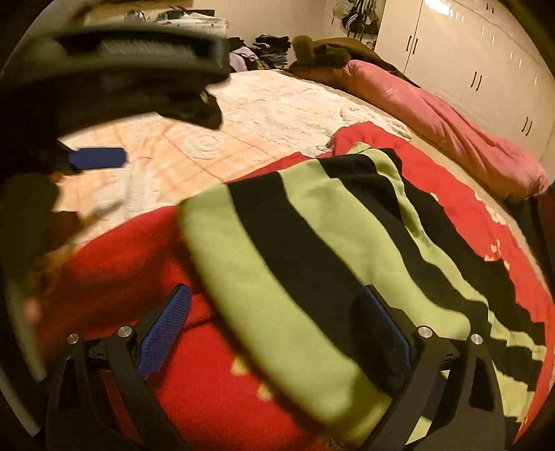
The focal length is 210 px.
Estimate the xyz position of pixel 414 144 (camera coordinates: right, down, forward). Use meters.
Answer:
(0.376, -0.226, 0.453)

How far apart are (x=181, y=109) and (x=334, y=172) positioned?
0.120 meters

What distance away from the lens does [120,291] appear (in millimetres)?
103

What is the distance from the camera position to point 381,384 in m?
0.075

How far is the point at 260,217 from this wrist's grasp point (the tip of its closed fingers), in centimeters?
4.4

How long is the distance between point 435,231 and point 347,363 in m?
0.159

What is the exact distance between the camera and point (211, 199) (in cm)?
12.3

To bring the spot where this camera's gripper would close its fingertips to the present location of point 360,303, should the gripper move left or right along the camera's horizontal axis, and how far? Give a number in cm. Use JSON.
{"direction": "right", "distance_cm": 4.5}

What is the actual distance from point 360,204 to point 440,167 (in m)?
0.348

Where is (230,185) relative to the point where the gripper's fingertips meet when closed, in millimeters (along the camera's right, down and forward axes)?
(-29, -63, 1)

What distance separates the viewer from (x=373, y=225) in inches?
5.23

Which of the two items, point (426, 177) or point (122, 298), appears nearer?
point (122, 298)

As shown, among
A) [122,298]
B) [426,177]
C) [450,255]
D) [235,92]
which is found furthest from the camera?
[235,92]

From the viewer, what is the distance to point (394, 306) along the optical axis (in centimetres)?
10.2

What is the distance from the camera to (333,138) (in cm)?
27.4

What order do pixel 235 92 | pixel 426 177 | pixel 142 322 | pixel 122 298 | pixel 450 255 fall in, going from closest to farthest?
pixel 142 322 → pixel 122 298 → pixel 450 255 → pixel 426 177 → pixel 235 92

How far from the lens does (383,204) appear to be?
0.489 feet

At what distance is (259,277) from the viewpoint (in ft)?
0.356

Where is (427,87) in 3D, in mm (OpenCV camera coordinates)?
(1627, -1501, 1451)

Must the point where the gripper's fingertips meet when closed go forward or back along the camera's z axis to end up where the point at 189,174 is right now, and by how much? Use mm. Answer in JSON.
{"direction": "forward", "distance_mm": 83}

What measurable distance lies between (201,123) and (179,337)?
118 mm

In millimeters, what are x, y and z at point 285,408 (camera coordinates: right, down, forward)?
(5, 97, 84)

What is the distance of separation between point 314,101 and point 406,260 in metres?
0.501

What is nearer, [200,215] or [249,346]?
[249,346]

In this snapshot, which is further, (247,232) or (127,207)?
(127,207)

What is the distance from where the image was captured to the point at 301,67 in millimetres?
776

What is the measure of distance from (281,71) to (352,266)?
1.061 metres
